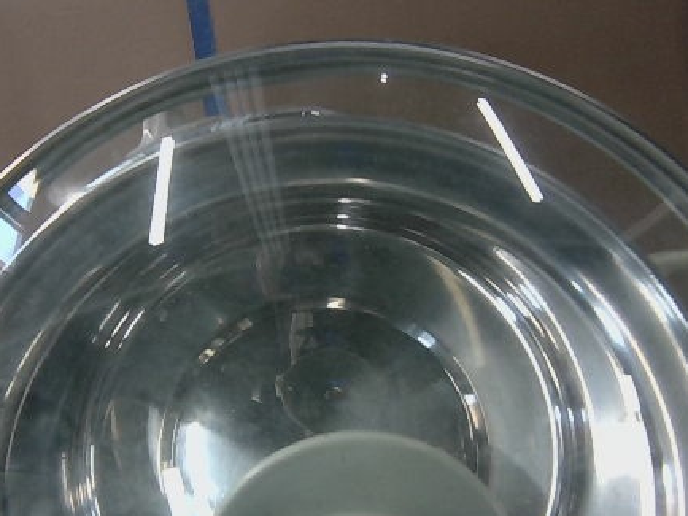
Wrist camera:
What's the depth to the point at column 159, row 102 in cm? Answer in JSON.
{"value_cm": 19.7}
am i right that the point at column 642, row 78 is further from camera than the point at column 340, row 129
Answer in JSON.
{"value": true}
How far into the scene is the point at column 674, row 375, counting from the camera in cm? Answer in JSON.
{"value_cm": 21.4}
How far off is the point at column 558, row 265 from whoever took this picture in cm? Answer in JSON.
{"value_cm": 22.6}
Give me the range from the camera to the point at column 285, row 161. Report lengths in cm. Answer in JSON.
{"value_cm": 22.2}
Give the 3D distance separating the point at column 642, row 78 and the point at column 340, row 129. Report lengths in cm. Answer in JSON.
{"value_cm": 19.1}
50 centimetres — is the point at column 245, row 438 closer than that to the camera? Answer in JSON.
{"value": true}
